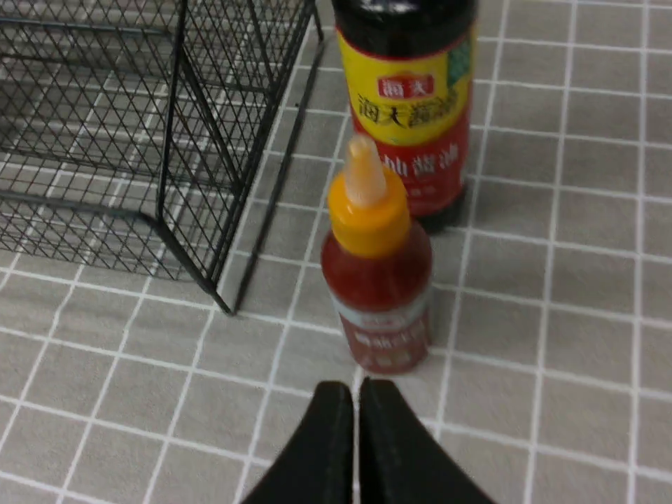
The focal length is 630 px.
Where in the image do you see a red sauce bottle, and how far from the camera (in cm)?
x=377, y=281, 27 cm
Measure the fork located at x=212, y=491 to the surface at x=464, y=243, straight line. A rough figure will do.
This image doesn't seem to have a fork in it.
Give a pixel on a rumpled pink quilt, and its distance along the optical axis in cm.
I don't see a rumpled pink quilt.
